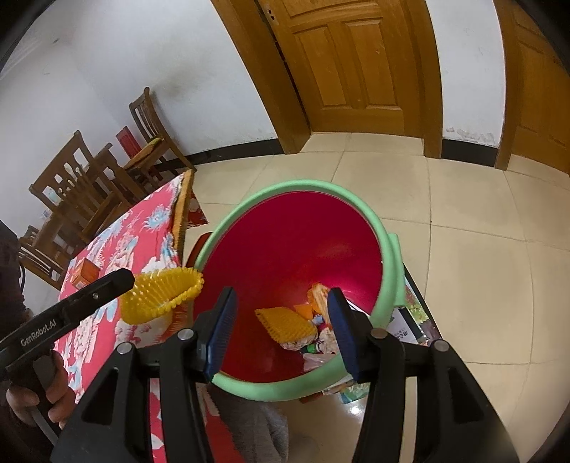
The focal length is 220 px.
[request] Measure the spot at <193, 355> to the spot at <396, 156>, straight line. Measure in centimetres.
[reply] 124.8cm
[request] Tell me the distance from the viewpoint to the spot at <117, 258>. Measure in centimetres.
[reply] 31.7cm
[request] Say the depth of the spot at <227, 162>. Measure in centimetres.
[reply] 165.3cm
[request] Any idea how far the spot at <290, 67> is from the spot at <117, 258>? Measure in centimetres.
[reply] 139.9cm
[request] From the camera's point of view, is the spot at <396, 156> more than 200cm away? Reply YES or NO.
[reply] NO
[request] Give the depth of the spot at <290, 67> relative to the camera. Measure in centimetres.
[reply] 108.8cm
[request] How much distance separates the camera from the spot at <265, 343>? Measure in centimetres.
[reply] 32.8cm
[request] What's the depth to the spot at <291, 288>? Measure in centimetres.
[reply] 41.8cm
